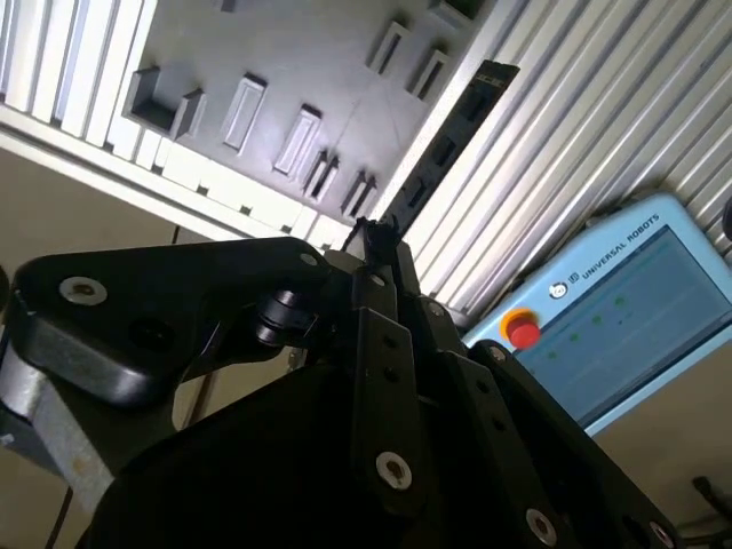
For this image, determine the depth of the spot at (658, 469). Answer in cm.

about 198.3 cm

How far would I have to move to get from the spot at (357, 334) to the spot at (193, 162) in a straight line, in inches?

about 13.1 in

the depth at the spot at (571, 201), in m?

about 0.413 m

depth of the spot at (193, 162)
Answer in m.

about 0.375 m

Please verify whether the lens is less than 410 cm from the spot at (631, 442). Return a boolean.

true

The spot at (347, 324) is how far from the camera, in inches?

about 3.9 in

